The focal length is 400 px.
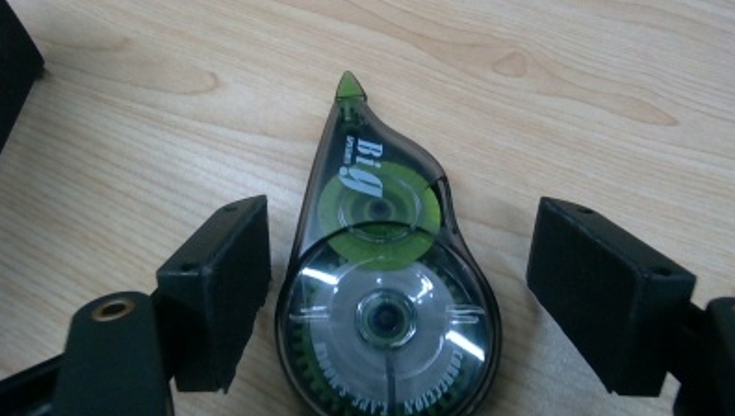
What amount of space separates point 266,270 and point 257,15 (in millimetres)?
113

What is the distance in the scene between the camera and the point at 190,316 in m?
0.063

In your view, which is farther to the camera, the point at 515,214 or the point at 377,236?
the point at 515,214

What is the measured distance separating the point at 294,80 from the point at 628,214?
0.114 metres

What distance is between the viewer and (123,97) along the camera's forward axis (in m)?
0.133

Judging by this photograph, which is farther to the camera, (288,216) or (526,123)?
(526,123)

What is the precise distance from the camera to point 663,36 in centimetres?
16.2

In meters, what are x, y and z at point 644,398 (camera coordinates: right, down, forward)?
(0.063, 0.043, 0.092)

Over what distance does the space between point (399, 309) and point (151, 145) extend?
92mm

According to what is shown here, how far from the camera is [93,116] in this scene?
12.8 cm

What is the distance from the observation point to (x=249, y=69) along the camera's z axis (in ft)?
0.465

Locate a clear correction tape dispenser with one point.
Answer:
(381, 290)

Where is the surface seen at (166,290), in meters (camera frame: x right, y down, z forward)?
(-0.032, 0.013, 0.062)

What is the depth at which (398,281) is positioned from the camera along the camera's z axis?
9.1cm

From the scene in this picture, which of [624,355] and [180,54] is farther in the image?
[180,54]

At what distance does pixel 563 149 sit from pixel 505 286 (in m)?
0.053

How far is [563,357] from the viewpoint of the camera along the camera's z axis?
9.9 centimetres

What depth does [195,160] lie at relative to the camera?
4.78 inches
